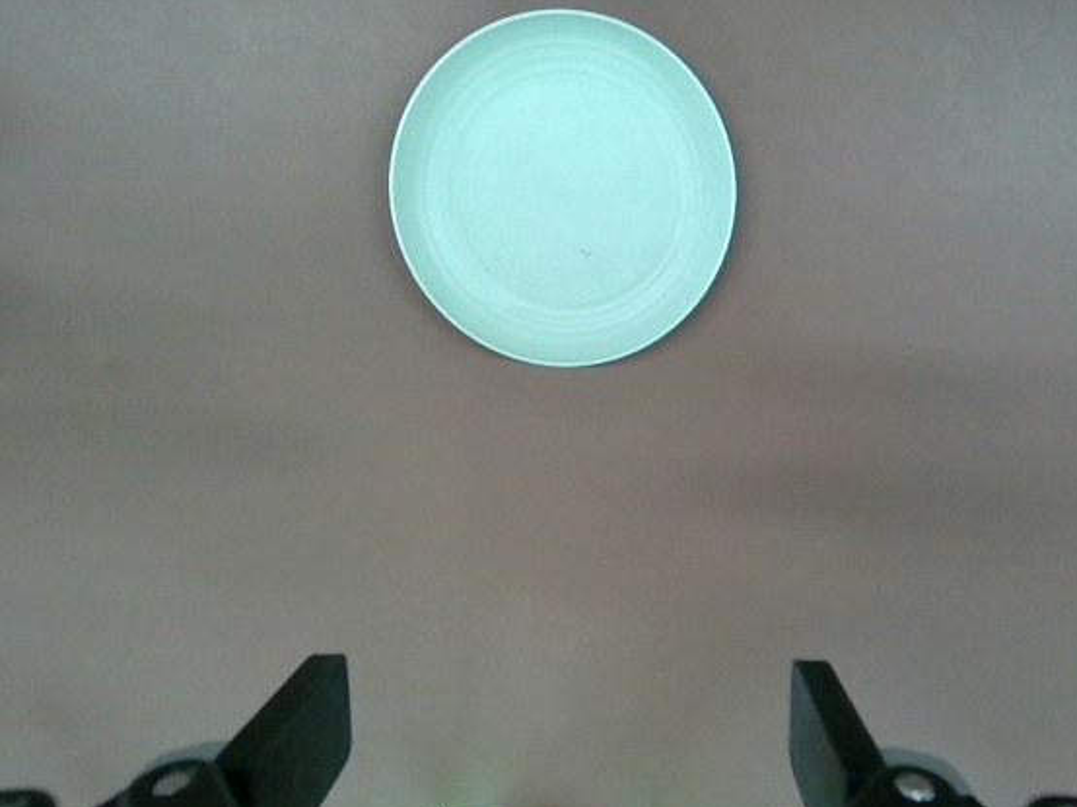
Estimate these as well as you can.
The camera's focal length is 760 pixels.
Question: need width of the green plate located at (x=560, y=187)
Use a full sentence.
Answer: The physical width of the green plate located at (x=560, y=187) comes out to 22.7 centimetres.

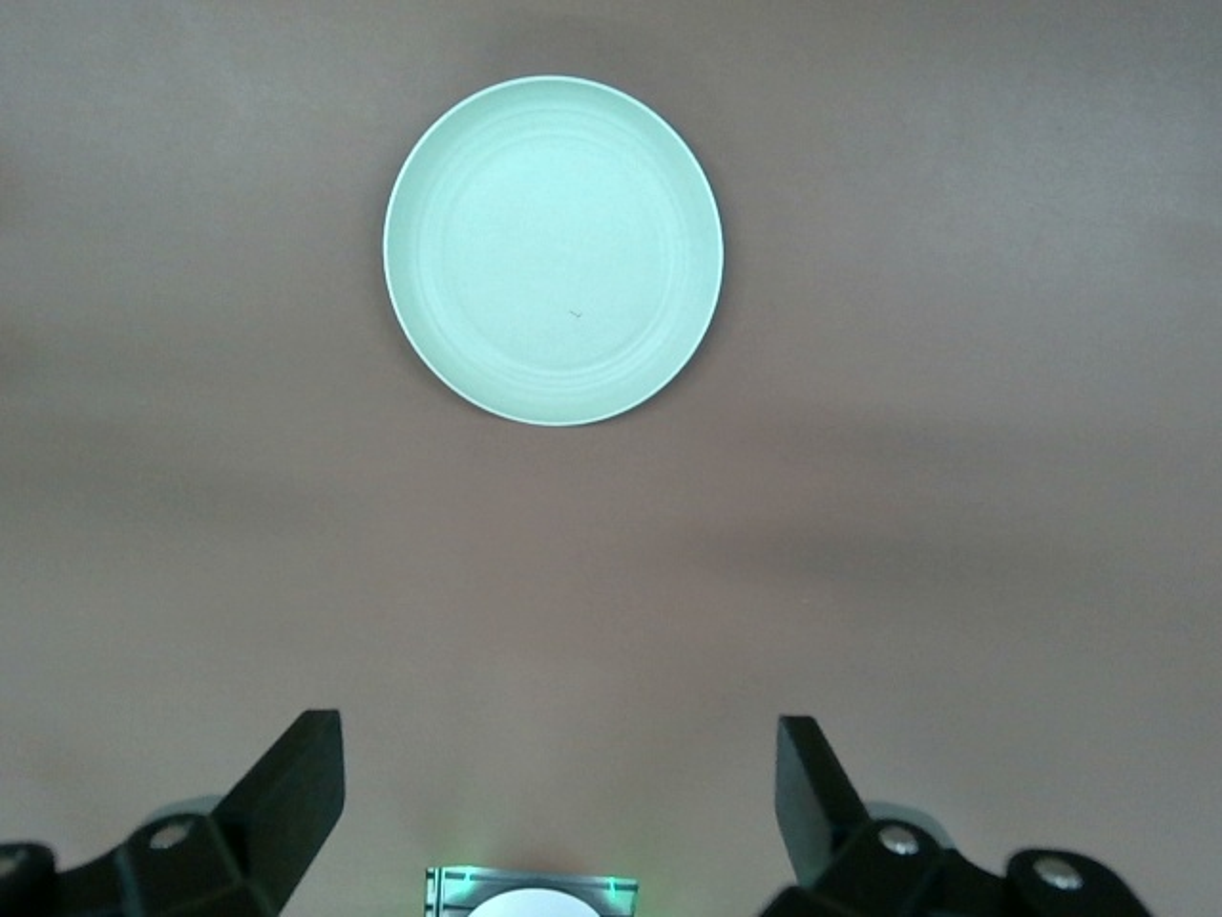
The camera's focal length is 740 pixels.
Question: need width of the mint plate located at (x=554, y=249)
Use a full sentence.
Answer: The physical width of the mint plate located at (x=554, y=249) comes out to 22.7 centimetres.

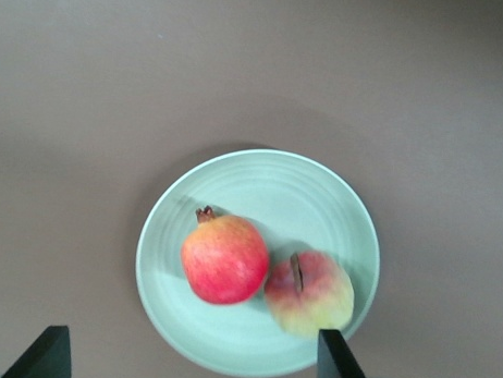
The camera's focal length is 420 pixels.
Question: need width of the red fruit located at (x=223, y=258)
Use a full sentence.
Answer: The physical width of the red fruit located at (x=223, y=258) comes out to 7.6 centimetres.

